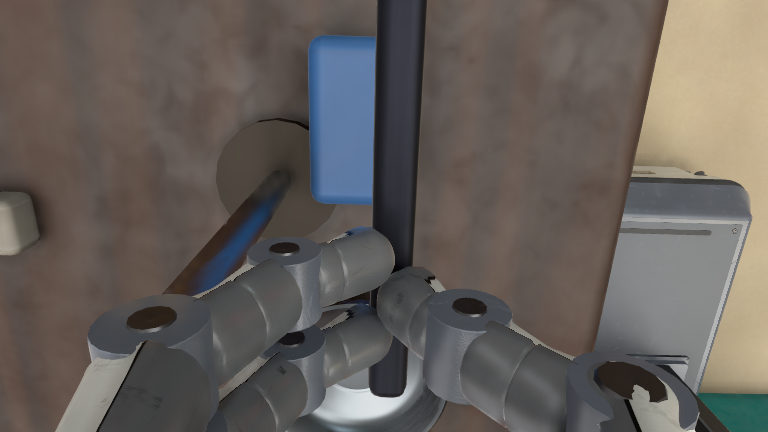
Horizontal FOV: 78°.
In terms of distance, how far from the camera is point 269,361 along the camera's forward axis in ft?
0.34

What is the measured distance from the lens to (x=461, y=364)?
0.10 meters

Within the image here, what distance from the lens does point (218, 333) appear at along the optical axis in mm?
78

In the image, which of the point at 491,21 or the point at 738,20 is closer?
the point at 491,21

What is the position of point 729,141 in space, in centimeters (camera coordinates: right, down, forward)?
(80.8, -17.4, 110.4)

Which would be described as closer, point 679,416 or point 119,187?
point 679,416

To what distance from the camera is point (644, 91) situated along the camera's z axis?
0.937 feet

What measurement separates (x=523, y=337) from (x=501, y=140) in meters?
0.22

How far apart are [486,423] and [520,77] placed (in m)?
0.26

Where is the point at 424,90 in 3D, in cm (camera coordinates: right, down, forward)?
(2.4, -7.5, 28.1)

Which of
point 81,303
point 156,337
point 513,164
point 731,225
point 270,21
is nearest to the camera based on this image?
point 156,337

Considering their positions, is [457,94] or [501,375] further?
[457,94]

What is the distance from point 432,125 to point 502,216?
0.08m

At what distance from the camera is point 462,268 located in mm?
320

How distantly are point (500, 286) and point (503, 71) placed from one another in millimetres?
142

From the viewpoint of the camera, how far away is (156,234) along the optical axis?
0.31 meters

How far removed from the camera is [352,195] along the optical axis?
0.854 ft

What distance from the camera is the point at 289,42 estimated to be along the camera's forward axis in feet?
0.89

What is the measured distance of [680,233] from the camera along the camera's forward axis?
2.941 feet

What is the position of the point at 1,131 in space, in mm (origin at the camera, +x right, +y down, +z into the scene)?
(-232, -51, 286)

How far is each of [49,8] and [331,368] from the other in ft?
0.91

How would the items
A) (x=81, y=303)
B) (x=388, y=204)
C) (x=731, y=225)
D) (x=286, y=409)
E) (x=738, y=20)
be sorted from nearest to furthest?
(x=286, y=409), (x=388, y=204), (x=81, y=303), (x=731, y=225), (x=738, y=20)

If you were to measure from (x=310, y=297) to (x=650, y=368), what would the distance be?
6.6 cm
